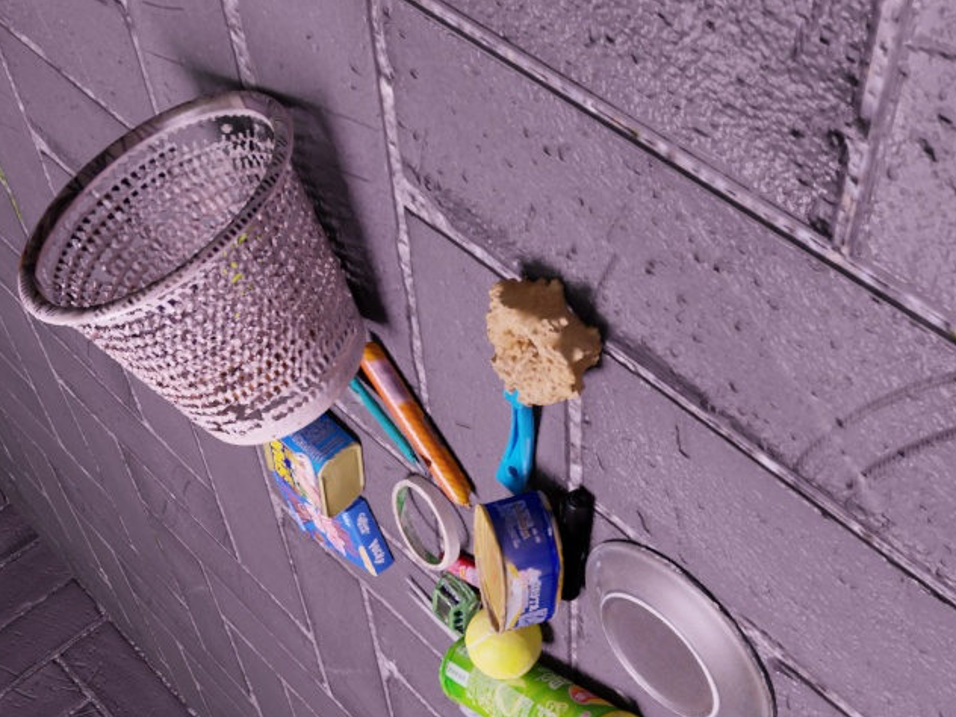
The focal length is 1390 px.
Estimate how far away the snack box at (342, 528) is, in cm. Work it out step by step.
Opposite edges: (271, 485), (391, 551)
Real span ~ 14.1 cm
Apparent span = sqrt((391 - 271)**2 + (551 - 485)**2) = 137 px
Depth = focal length * real span / apparent span = 1390 * 14.1 / 137 = 143.1 cm
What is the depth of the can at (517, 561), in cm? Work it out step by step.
Opposite edges: (507, 497), (527, 627)
Real span ~ 9.9 cm
Apparent span = sqrt((527 - 507)**2 + (627 - 497)**2) = 132 px
Depth = focal length * real span / apparent span = 1390 * 9.9 / 132 = 104.2 cm
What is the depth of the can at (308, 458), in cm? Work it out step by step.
Opposite edges: (300, 429), (343, 510)
Real span ~ 8.6 cm
Apparent span = sqrt((343 - 300)**2 + (510 - 429)**2) = 92 px
Depth = focal length * real span / apparent span = 1390 * 8.6 / 92 = 129.9 cm
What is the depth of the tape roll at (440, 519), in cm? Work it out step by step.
Opposite edges: (415, 476), (439, 571)
Real span ~ 8.6 cm
Apparent span = sqrt((439 - 415)**2 + (571 - 476)**2) = 98 px
Depth = focal length * real span / apparent span = 1390 * 8.6 / 98 = 122.0 cm
